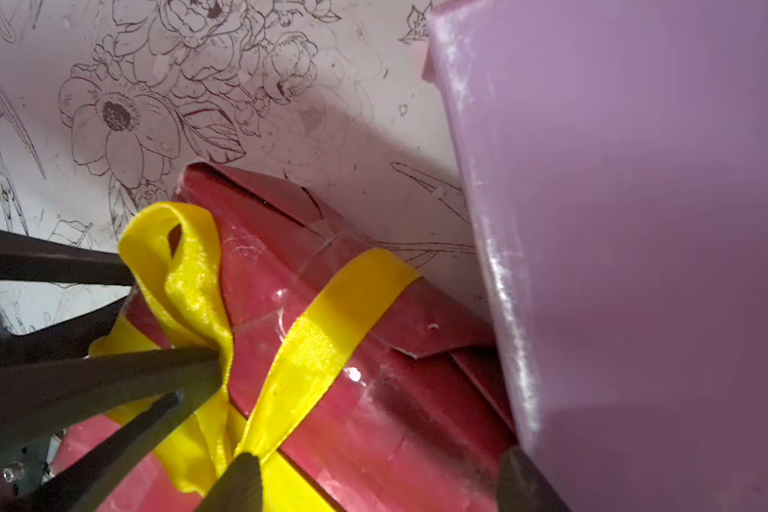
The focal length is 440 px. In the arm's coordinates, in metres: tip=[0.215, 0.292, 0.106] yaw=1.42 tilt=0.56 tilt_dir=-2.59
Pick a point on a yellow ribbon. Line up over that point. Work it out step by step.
Yellow ribbon: pixel (178, 276)
Going straight down, the gripper lands at: (413, 429)
Gap right in the picture: about -0.071 m
Gap up in the picture: about 0.036 m
Picture right, in the arm's axes = (cos(yaw), sin(yaw)) = (cos(1.42), sin(1.42)) = (0.150, 0.989)
Picture up, in the arm's axes = (-sin(yaw), cos(yaw)) = (-0.989, 0.150)
Move = gap right * picture right + gap up * picture up = -0.071 * (0.150, 0.989) + 0.036 * (-0.989, 0.150) = (-0.046, -0.065) m
Goal = tip + move = (0.215, 0.292) + (-0.046, -0.065) = (0.169, 0.227) m
Length of the move = sqrt((-0.046)^2 + (-0.065)^2) = 0.080 m
Lined up before moving (within 0.02 m)? 0.080 >= 0.02, so no
